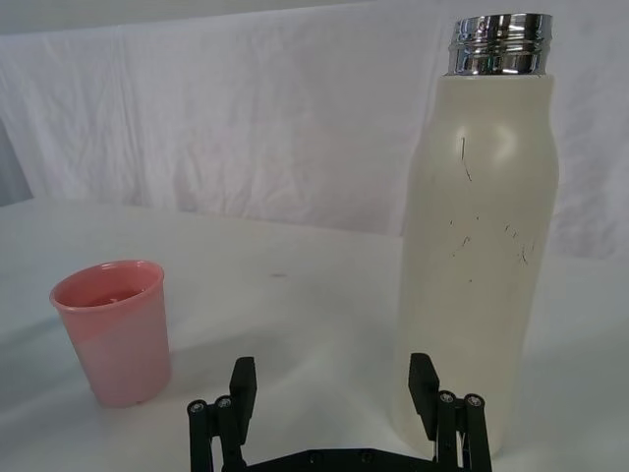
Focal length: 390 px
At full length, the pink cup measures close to 0.10 meters.
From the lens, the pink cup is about 0.23 meters away.
